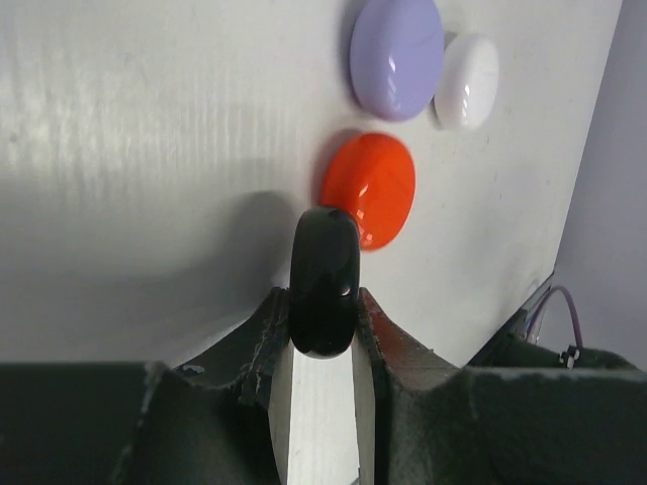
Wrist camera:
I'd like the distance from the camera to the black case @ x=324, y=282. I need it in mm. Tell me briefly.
Relative to the camera, the black case @ x=324, y=282 sits at a depth of 110 mm.
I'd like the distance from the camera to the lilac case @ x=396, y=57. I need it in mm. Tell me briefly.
Relative to the camera, the lilac case @ x=396, y=57 sits at a depth of 141 mm.
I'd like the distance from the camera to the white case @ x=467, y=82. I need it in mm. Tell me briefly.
Relative to the camera, the white case @ x=467, y=82 sits at a depth of 193 mm.
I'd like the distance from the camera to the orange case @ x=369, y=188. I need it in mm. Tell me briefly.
Relative to the camera, the orange case @ x=369, y=188 sits at a depth of 146 mm.
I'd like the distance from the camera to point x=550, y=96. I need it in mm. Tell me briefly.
Relative to the camera, point x=550, y=96 sits at a depth of 378 mm.
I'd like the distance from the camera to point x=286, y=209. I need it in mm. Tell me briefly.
Relative to the camera, point x=286, y=209 sits at a depth of 143 mm.
